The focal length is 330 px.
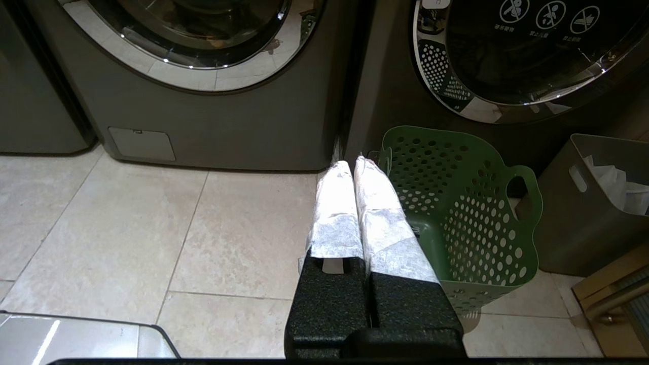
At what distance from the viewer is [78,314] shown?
27.88 inches

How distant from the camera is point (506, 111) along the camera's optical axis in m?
0.77

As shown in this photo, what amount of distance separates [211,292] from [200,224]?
20.3cm

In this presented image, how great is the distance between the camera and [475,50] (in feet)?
2.24

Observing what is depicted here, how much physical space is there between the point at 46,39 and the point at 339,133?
73.7 centimetres

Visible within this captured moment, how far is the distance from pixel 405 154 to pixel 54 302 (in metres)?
0.88

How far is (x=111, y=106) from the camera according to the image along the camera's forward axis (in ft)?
2.72

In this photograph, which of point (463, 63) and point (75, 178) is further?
point (75, 178)

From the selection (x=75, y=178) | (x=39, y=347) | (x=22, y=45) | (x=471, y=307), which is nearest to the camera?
(x=39, y=347)

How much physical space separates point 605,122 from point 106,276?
1290 mm

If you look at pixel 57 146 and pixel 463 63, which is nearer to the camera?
pixel 463 63

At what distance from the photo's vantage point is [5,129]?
0.90 meters

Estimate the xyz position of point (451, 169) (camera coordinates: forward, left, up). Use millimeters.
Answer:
(825, -314, 32)

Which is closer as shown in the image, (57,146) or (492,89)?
(492,89)

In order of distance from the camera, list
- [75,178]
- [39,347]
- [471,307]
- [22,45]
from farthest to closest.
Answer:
[75,178], [22,45], [471,307], [39,347]

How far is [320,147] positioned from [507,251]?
1.812 feet

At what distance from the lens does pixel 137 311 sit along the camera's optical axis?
28.56 inches

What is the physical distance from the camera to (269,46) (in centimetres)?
71.2

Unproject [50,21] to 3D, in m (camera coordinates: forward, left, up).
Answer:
(0.668, 0.578, 0.335)

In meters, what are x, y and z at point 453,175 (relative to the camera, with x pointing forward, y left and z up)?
(0.833, -0.323, 0.018)

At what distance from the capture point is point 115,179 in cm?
96.1

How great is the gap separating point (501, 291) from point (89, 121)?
115.0cm

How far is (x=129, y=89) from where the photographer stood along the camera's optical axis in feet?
2.59
